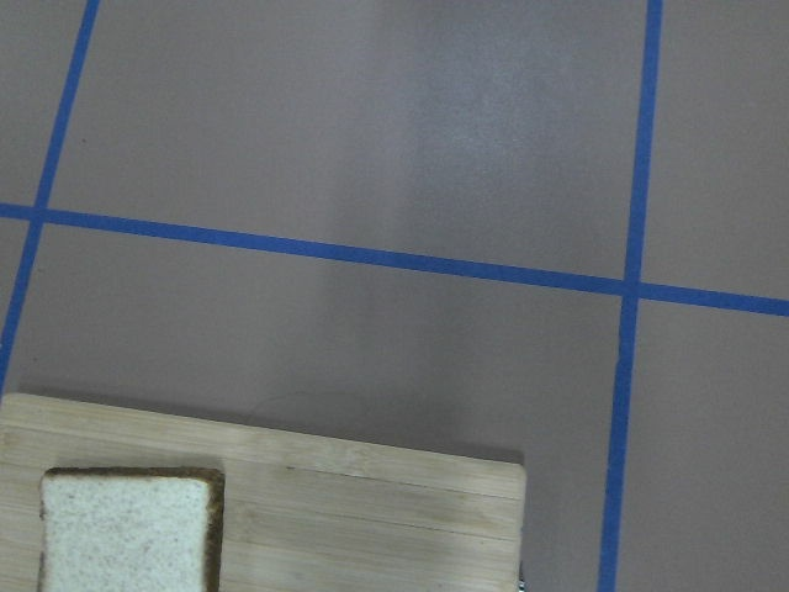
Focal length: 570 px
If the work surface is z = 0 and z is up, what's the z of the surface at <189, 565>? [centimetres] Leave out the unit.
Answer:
2.7
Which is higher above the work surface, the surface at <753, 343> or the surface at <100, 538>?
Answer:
surface at <100, 538>
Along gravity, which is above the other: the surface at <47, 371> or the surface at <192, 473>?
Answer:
surface at <192, 473>
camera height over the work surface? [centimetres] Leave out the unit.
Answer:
36.6
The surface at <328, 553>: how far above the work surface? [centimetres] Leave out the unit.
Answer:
1.8
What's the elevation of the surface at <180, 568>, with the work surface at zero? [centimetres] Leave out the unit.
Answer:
2.7
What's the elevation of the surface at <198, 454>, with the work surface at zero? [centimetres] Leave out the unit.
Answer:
1.7
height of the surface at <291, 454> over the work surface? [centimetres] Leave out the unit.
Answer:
1.7
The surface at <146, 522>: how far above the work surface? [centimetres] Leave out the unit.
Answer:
2.7
